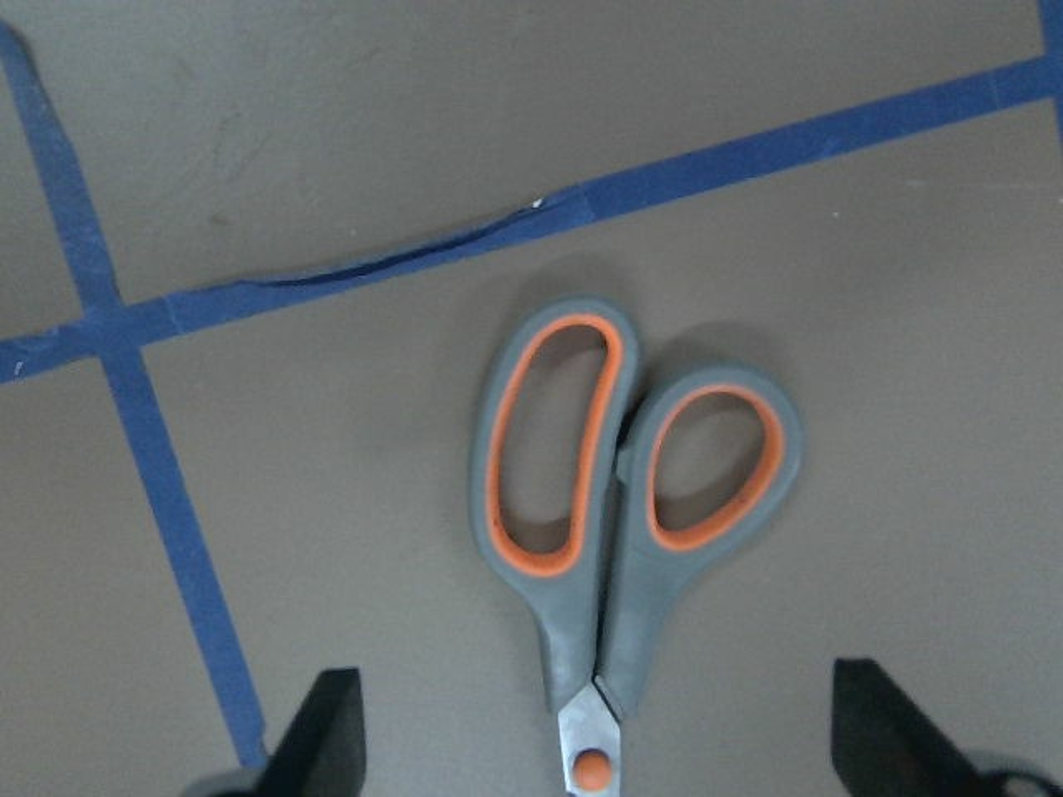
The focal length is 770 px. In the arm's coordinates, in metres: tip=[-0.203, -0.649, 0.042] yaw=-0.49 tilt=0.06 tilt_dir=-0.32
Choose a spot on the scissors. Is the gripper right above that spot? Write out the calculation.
Scissors: pixel (595, 651)
Spot straight below the gripper: (577, 626)
Offset right in the image ~ 0.005 m
Offset up in the image ~ -0.009 m
Image right, in the arm's axes = (cos(yaw), sin(yaw)) = (cos(-0.49), sin(-0.49)) = (0.882, -0.471)
Image up, in the arm's axes = (-sin(yaw), cos(yaw)) = (0.471, 0.882)
Move = offset right * image right + offset up * image up = 0.005 * (0.882, -0.471) + (-0.009) * (0.471, 0.882) = (0.000, -0.010) m
Target = tip + move = (-0.203, -0.649) + (0.000, -0.010) = (-0.203, -0.659) m
Length of the move = sqrt(0.000**2 + (-0.010)**2) = 0.010 m
Lined up (within 0.02 m)? 0.010 < 0.02, so yes
